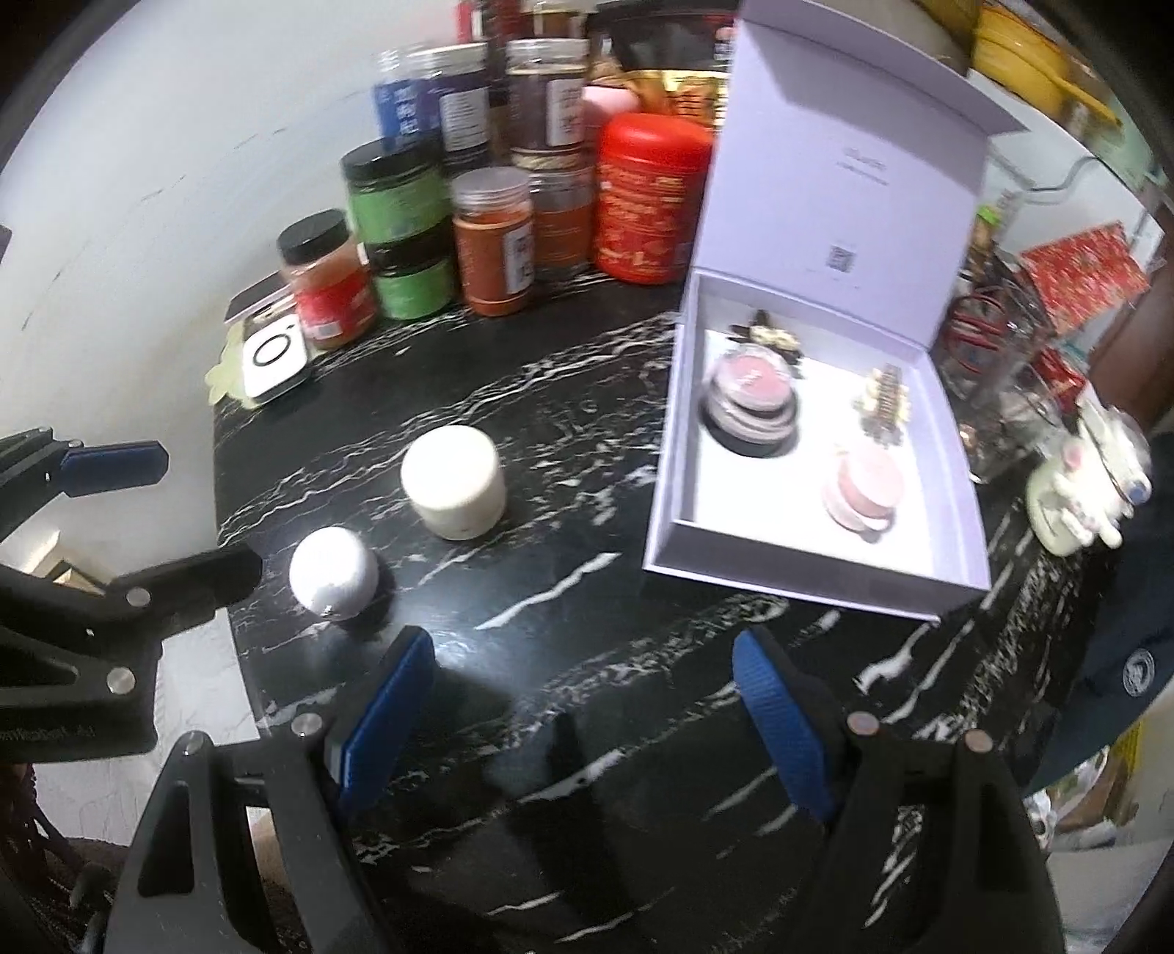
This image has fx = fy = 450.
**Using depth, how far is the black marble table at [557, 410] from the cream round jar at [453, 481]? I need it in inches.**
About 4.4 in, straight-line.

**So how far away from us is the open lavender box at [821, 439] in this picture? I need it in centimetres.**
The depth is 30.8 cm.

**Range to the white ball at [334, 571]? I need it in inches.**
It's roughly 8.3 in from the lens.

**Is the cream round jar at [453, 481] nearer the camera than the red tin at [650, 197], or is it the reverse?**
I'd say the cream round jar.

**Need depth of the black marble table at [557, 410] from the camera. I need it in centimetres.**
31.1 cm from the camera.

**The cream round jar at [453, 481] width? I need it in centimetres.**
5.3 cm

